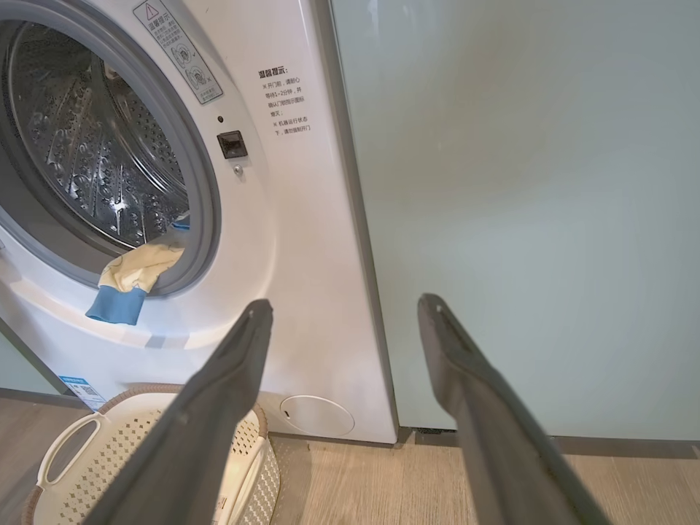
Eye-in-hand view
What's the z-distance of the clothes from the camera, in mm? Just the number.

437

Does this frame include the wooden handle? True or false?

False

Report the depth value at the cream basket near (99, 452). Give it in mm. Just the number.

526

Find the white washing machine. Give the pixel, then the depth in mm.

(312, 292), 376 millimeters

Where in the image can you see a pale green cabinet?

(574, 218)

